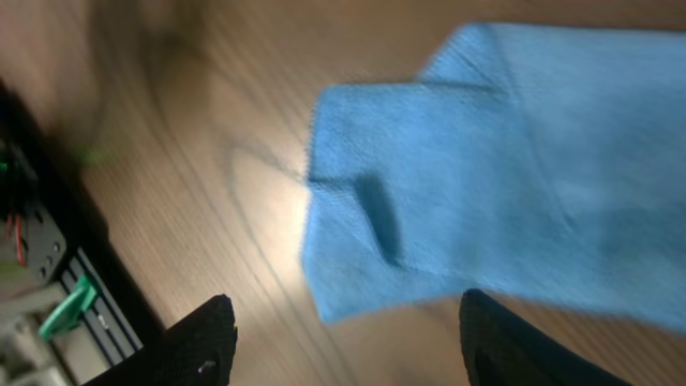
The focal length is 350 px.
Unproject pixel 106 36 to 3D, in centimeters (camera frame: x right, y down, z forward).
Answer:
(-19.5, -12.9, 28.7)

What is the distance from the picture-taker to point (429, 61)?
18.4 centimetres

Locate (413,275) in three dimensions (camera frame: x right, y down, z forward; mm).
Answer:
(42, 48, 199)

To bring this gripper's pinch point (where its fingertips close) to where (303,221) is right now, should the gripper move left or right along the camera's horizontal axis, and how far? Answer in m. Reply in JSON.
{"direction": "left", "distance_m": 0.023}

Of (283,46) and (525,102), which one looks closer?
(525,102)

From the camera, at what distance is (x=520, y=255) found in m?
0.175

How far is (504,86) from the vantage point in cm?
17.1

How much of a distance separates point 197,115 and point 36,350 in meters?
0.314

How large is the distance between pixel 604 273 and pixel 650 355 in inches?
1.58

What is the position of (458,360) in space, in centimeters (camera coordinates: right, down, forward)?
(6.6, 9.5, 19.3)

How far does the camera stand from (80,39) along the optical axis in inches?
11.88

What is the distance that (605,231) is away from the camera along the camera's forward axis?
0.159m

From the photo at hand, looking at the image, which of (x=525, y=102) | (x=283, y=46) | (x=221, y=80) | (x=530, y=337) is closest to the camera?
(x=530, y=337)

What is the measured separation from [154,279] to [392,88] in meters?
0.249

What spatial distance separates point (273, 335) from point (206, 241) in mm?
86

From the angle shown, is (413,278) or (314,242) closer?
(413,278)

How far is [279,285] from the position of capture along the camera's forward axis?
239 mm

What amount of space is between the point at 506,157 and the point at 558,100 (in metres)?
0.034

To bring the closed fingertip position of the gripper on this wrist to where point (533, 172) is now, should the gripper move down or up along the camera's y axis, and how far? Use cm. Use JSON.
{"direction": "up", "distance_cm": 4.4}

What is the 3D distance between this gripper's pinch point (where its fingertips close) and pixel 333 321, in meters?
0.138

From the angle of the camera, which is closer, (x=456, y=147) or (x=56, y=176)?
(x=456, y=147)

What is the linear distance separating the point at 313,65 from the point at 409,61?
0.195ft

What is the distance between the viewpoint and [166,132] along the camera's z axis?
0.883 ft

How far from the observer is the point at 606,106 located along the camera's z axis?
0.508 feet

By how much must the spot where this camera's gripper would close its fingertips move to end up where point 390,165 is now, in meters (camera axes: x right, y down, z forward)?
(0.029, -0.049, 0.102)

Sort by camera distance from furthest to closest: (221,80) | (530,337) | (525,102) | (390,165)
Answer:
(221,80) → (390,165) → (525,102) → (530,337)

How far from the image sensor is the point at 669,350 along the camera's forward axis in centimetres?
15.4
